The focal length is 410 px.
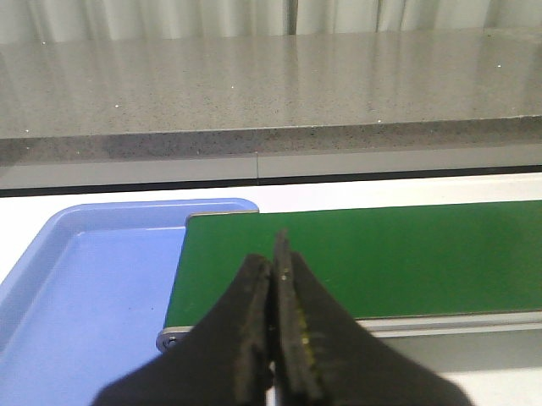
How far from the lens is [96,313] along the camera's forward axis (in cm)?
42.0

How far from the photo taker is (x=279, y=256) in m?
0.109

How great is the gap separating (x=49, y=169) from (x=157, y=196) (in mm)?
158

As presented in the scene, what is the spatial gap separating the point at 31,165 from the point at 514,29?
43.11 inches

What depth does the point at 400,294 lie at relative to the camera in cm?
34.5

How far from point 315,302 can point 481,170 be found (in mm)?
631

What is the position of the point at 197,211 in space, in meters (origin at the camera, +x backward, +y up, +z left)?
(-0.535, -0.036, 0.095)

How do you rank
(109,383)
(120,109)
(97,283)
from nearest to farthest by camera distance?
(109,383) < (97,283) < (120,109)

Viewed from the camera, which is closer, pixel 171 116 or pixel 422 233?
pixel 422 233

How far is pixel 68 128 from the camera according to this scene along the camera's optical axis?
596 mm

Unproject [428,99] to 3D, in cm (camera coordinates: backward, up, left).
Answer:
(-65.1, 13.2, -24.4)

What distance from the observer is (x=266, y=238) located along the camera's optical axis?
1.354ft

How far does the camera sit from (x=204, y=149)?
0.596 metres

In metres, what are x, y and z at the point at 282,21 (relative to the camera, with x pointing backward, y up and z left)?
(-1.056, 0.412, -0.027)

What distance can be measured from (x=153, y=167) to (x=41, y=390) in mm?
328

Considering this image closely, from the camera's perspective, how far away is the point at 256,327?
81 millimetres

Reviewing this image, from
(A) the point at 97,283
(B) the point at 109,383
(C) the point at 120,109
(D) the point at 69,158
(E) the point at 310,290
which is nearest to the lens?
(E) the point at 310,290

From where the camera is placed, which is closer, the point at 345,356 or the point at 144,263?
the point at 345,356

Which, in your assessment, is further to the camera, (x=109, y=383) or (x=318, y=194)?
(x=318, y=194)

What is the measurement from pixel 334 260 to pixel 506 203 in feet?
0.680

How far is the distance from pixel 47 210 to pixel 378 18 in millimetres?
913

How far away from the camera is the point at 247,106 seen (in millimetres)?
658

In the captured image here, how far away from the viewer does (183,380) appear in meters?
0.063
